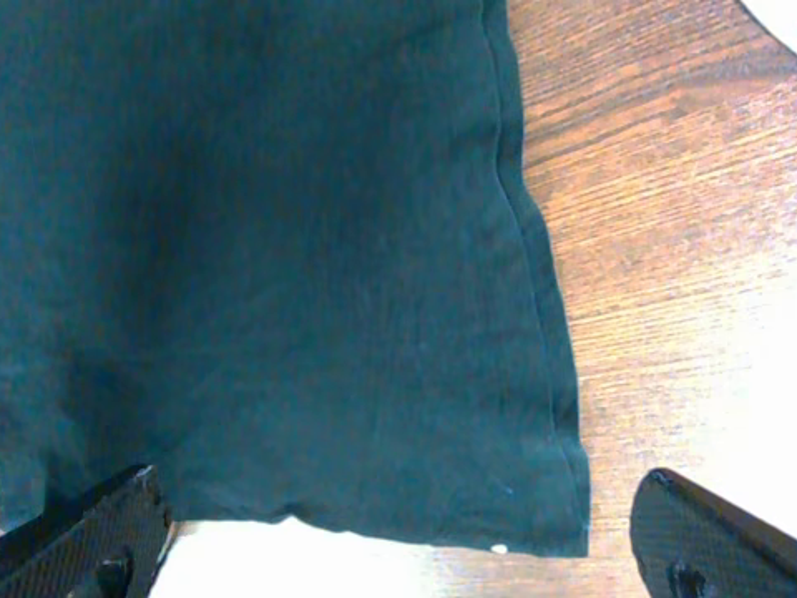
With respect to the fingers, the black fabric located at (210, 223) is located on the left.
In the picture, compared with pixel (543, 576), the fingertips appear higher.
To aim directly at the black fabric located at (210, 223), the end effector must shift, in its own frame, down.
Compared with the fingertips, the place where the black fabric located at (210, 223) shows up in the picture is higher.
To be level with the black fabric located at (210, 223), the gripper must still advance 246 millimetres.
